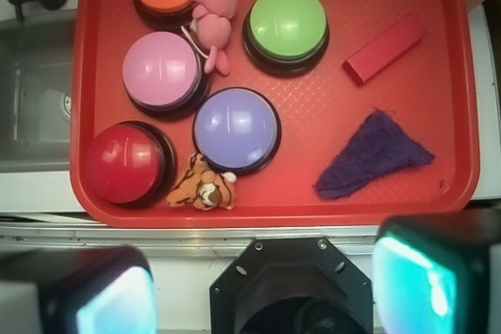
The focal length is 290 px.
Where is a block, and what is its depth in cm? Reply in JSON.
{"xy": [383, 50], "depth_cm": 28.2}
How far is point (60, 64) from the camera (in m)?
0.31
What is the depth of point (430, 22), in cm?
29.9
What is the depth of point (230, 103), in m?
0.26
